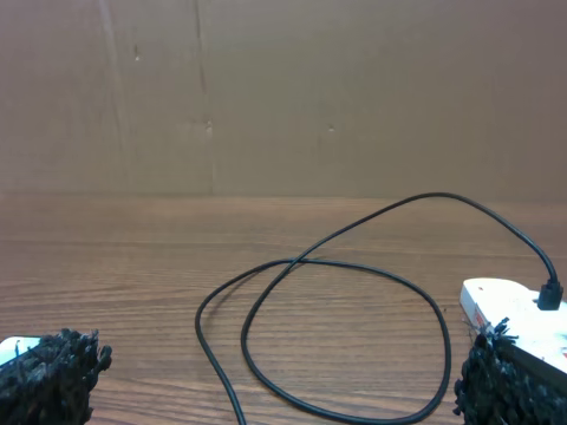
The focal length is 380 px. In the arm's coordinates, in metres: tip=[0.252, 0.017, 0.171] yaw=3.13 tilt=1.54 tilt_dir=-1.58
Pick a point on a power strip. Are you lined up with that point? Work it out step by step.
Power strip: at (513, 309)
Going straight down, the gripper lands: below the picture
Offset right in the picture ≈ 0.174 m
Offset up in the picture ≈ 0.163 m
Picture right, in the arm's axes = (cos(yaw), sin(yaw)) = (cos(3.13), sin(3.13)) = (-1.000, 0.012)
Picture up, in the arm's axes = (-sin(yaw), cos(yaw)) = (-0.012, -1.000)
Move = offset right × picture right + offset up × picture up = 0.174 × (-1.000, 0.012) + 0.163 × (-0.012, -1.000) = (-0.176, -0.161) m
New position = tip + move = (0.252, 0.017) + (-0.176, -0.161) = (0.076, -0.144) m
Length of the move = √((-0.176)² + (-0.161)²) = 0.239 m
Lined up (within 0.02 m)? 0.239 ≥ 0.02, so no
